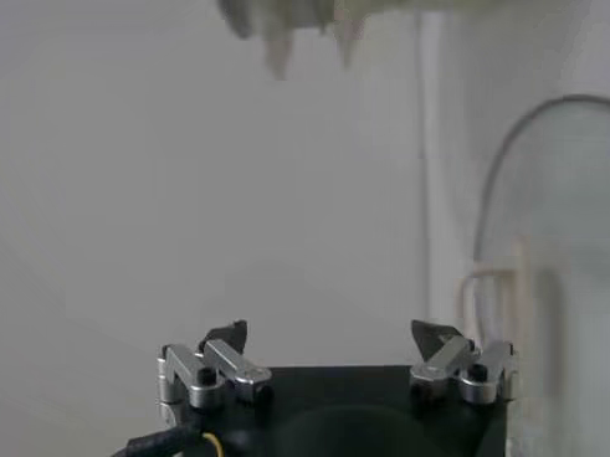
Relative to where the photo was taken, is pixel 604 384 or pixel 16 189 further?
pixel 16 189

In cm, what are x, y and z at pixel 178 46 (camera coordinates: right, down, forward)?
(-20.1, -28.8, 64.8)

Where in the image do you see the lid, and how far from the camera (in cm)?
(603, 248), 22.0 cm

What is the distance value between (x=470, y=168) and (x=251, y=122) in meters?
0.359

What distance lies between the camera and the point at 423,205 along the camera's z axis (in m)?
0.644

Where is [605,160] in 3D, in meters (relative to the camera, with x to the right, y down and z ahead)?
(0.161, -0.036, 0.215)

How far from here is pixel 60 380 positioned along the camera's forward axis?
2.314 feet

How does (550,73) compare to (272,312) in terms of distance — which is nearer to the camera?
(550,73)

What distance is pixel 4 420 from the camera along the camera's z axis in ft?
2.336

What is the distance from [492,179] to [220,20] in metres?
0.500

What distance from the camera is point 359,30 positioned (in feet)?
0.982

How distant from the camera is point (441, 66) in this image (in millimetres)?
518

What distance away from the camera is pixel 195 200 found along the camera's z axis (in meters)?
0.670

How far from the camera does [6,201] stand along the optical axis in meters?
0.674

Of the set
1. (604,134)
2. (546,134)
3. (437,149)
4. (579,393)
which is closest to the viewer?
(604,134)

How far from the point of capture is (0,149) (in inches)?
26.10

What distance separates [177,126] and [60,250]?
288mm

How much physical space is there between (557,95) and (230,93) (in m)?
0.500
